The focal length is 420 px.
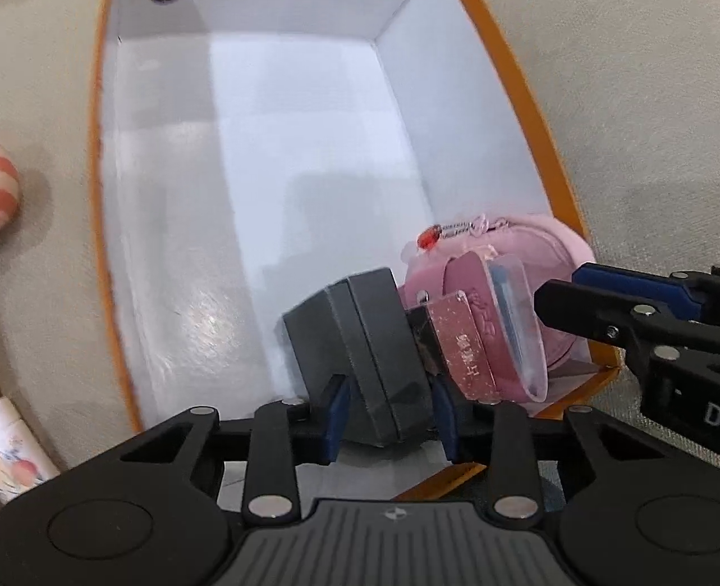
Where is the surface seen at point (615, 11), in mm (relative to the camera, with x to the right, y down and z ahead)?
(166, -188, 193)

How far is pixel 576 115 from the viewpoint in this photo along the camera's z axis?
0.229 metres

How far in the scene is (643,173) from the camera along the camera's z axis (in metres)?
0.204

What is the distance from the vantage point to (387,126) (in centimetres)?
28.7

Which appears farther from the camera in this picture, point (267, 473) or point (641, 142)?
point (641, 142)

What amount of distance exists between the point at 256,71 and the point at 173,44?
0.211 feet

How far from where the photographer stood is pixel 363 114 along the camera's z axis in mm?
281

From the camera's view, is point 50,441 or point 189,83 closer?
point 50,441

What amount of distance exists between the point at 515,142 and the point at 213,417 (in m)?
0.240

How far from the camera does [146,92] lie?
0.725 ft

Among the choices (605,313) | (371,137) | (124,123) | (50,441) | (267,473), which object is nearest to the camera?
(267,473)

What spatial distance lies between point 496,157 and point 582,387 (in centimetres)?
15.9

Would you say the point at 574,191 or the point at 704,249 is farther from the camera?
the point at 574,191

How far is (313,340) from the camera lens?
20.6 cm

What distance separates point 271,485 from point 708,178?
26.1cm

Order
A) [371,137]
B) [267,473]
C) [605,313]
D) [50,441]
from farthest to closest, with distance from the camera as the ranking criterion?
1. [371,137]
2. [50,441]
3. [605,313]
4. [267,473]

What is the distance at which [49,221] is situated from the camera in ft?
0.626

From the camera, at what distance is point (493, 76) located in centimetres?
24.5

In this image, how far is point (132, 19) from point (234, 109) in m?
0.106

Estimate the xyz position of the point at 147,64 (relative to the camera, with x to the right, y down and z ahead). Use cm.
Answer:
(-14.4, -14.9, 22.3)

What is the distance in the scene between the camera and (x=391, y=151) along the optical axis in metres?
0.284

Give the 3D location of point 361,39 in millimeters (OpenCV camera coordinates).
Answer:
(-2, -204, 296)

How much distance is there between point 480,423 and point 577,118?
0.728 feet
